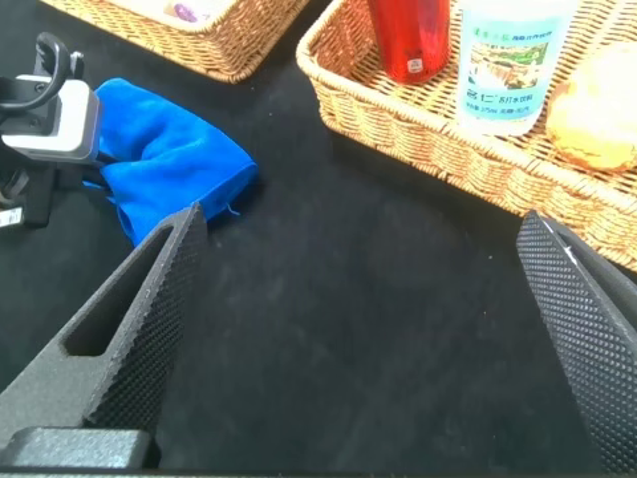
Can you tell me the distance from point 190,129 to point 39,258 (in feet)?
0.623

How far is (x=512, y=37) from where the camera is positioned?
231 mm

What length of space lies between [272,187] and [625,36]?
0.299 meters

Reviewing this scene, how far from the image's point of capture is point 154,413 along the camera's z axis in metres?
0.092

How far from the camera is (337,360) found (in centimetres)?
29.1

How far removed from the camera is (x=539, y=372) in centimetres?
25.6

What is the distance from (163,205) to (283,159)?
10.4cm

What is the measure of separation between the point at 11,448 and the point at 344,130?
322 mm

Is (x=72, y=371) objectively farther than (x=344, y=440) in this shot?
No

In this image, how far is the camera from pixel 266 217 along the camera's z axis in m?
0.351

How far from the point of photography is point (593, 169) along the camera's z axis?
278mm

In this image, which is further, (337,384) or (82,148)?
(337,384)

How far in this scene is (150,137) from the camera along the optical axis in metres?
0.366

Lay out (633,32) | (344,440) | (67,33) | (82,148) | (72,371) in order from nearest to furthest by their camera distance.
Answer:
(72,371) < (82,148) < (344,440) < (633,32) < (67,33)

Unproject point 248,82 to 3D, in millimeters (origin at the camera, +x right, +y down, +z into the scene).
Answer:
(-66, -149, 414)

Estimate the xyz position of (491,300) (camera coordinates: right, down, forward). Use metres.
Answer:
(0.114, 0.041, 0.280)

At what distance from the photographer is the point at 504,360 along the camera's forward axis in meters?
0.263

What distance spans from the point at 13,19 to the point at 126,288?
2.163 ft

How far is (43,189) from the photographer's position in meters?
0.299

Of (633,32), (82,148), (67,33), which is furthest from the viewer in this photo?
(67,33)

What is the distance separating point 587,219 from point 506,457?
14.7 cm

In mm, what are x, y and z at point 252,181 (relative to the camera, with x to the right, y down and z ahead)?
(-55, -49, 368)
